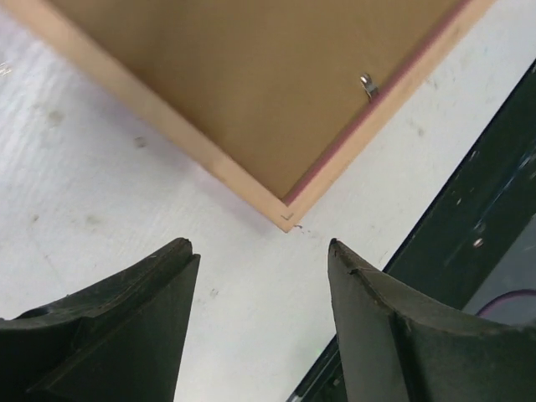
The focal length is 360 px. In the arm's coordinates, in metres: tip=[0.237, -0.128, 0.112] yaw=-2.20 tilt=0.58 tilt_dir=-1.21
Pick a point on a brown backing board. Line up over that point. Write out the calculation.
Brown backing board: pixel (267, 92)
Going straight down, the gripper lands at: (217, 179)
Offset right in the picture ≈ 0.039 m
Offset up in the picture ≈ 0.049 m
Picture right, in the arm's axes = (cos(yaw), sin(yaw)) = (cos(-2.20), sin(-2.20)) = (-0.589, -0.808)
Picture up, in the arm's axes = (-sin(yaw), cos(yaw)) = (0.808, -0.589)
Move = offset right × picture right + offset up × picture up = 0.039 × (-0.589, -0.808) + 0.049 × (0.808, -0.589) = (0.017, -0.060) m
Goal = tip + move = (0.237, -0.128) + (0.017, -0.060) = (0.254, -0.188) m
Distance to move = √(0.017² + (-0.060)²) = 0.062 m
Lined up before the move (within 0.02 m)? 0.062 ≥ 0.02, so no
